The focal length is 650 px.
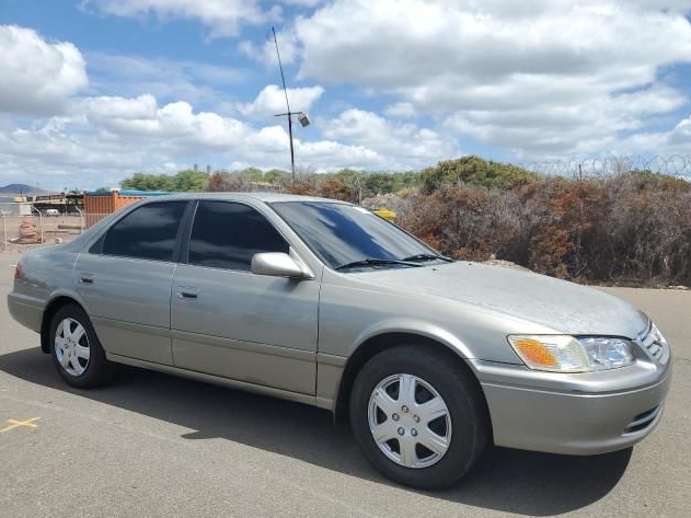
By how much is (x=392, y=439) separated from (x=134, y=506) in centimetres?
140

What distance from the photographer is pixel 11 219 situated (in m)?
30.0

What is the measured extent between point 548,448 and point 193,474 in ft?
6.40

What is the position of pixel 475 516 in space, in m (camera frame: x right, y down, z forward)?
(0.65, 1.29, 3.24)

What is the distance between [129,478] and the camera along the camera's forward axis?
11.9ft

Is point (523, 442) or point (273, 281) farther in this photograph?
point (273, 281)

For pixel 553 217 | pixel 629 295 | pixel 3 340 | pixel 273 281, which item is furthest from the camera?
pixel 553 217

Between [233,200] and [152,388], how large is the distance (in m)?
1.84

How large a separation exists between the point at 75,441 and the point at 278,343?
148cm

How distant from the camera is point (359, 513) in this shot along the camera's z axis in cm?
325

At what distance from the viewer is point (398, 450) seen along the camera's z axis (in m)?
3.62

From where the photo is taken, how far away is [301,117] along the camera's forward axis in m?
26.0

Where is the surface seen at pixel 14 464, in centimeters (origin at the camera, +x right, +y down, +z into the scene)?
(-194, 121, 379)

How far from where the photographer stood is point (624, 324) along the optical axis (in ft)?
11.8

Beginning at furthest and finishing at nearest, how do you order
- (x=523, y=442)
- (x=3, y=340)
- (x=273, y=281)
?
1. (x=3, y=340)
2. (x=273, y=281)
3. (x=523, y=442)

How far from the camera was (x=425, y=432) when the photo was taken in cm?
348

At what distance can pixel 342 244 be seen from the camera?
4.30 m

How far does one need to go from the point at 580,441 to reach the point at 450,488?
75 centimetres

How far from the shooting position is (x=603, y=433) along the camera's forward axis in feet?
10.6

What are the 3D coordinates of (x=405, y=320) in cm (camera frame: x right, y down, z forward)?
(33, 34, 354)

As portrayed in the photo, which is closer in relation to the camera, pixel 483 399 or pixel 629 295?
pixel 483 399

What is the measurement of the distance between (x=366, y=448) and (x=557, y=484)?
1091 mm

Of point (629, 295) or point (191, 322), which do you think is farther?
point (629, 295)
